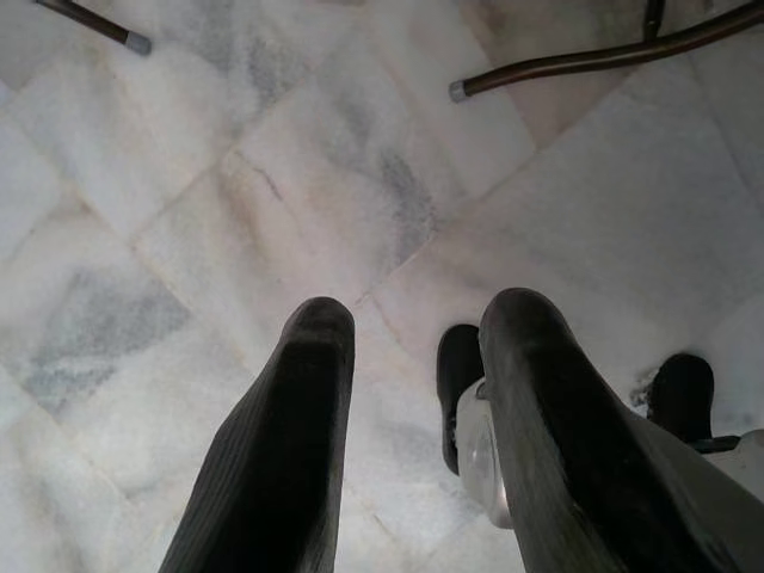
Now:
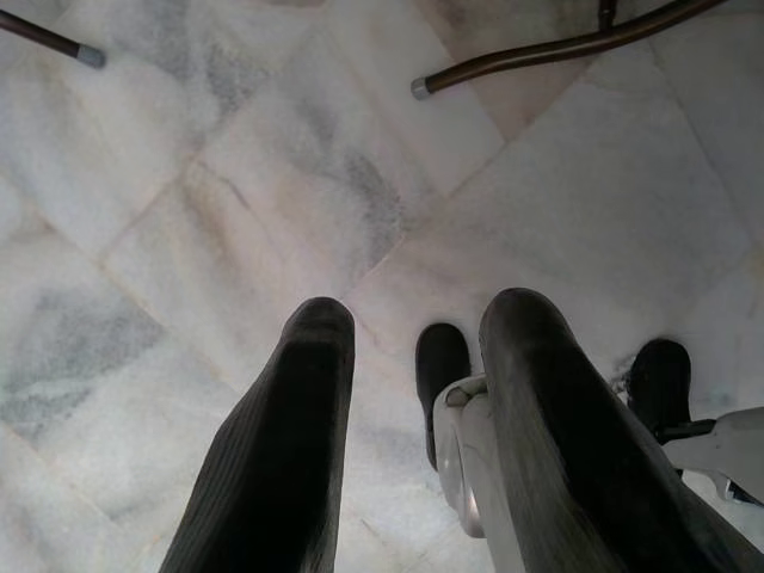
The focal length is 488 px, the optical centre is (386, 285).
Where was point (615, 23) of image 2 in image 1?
[659, 34]
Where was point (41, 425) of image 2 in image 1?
[64, 400]
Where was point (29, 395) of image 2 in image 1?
[55, 370]
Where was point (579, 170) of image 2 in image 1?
[611, 180]
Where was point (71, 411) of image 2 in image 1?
[94, 388]
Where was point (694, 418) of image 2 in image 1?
[715, 435]
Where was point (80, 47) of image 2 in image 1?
[129, 33]
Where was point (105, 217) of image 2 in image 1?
[140, 200]
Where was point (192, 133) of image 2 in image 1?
[231, 122]
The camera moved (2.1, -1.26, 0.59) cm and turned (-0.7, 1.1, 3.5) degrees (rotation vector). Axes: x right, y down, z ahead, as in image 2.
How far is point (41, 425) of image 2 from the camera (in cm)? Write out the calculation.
Same point in image 1: (64, 400)
Lens distortion: small
Corrected for the turn = (64, 400) rotated by (0.7, -1.1, -3.5) degrees = (59, 415)
Disparity in x = 59 - 41 = 18 px
Pixels from centre = 59 - 386 = -327 px
Depth = (focal length * move right - pixels from centre * move ahead) / disparity = (488 * 2.1 - (-327) * 0.59) / 18 = (1024.8 - (-192.93)) / 18 = 1217.73 / 18 = 67.7 cm
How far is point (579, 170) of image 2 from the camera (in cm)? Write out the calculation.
Same point in image 1: (611, 180)
Lens distortion: small
Corrected for the turn = (611, 180) rotated by (0.7, -1.1, -3.5) degrees = (593, 161)
Disparity in x = 593 - 579 = 14 px
Pixels from centre = 593 - 386 = 207 px
Depth = (focal length * move right - pixels from centre * move ahead) / disparity = (488 * 2.1 - 207 * 0.59) / 14 = (1024.8 - 122.13) / 14 = 902.67 / 14 = 64.5 cm
